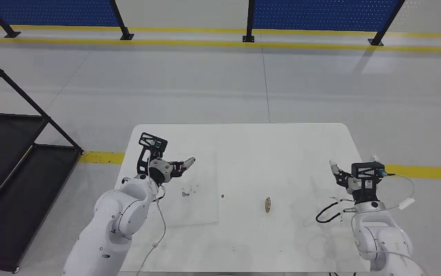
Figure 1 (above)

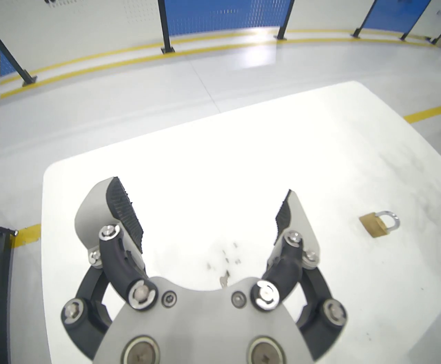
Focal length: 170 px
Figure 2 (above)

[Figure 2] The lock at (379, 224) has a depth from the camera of 27.9cm.
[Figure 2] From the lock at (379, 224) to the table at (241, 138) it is 32.0cm.
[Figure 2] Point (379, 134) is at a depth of 42.4cm.
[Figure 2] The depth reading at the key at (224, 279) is 26.1cm.
